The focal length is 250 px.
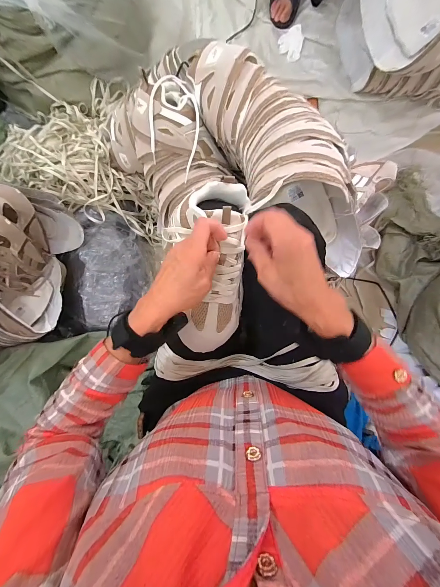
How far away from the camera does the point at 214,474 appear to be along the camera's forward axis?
189 millimetres

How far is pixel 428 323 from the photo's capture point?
621mm

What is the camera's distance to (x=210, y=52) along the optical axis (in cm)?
39.4

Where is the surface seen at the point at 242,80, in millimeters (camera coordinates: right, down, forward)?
(37, -343, 401)

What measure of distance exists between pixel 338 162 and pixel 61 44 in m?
0.81

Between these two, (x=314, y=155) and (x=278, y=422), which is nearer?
(x=278, y=422)

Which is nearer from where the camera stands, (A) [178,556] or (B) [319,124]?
(A) [178,556]

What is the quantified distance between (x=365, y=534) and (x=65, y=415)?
285mm

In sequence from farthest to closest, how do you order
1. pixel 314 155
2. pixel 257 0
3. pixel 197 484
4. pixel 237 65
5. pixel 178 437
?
1. pixel 257 0
2. pixel 237 65
3. pixel 314 155
4. pixel 178 437
5. pixel 197 484

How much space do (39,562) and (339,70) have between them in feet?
3.67

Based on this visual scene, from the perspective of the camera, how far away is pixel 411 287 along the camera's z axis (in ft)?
2.27

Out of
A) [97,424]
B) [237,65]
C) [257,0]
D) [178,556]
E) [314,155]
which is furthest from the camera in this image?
[257,0]

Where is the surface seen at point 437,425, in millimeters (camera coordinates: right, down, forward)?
(218, 132, 249)

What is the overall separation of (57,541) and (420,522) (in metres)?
0.24

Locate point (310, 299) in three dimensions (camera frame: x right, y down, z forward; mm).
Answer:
(89, 6, 244)

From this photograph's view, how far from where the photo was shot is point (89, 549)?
0.15m

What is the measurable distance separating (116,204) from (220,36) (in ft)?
2.12

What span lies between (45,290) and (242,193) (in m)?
0.61

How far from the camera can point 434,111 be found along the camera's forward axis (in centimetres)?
72.3

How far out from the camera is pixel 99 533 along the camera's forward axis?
15.9 cm

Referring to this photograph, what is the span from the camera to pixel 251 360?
1.327 feet

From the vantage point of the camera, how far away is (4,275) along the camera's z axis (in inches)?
23.39

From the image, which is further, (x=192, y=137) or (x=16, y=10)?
(x=16, y=10)
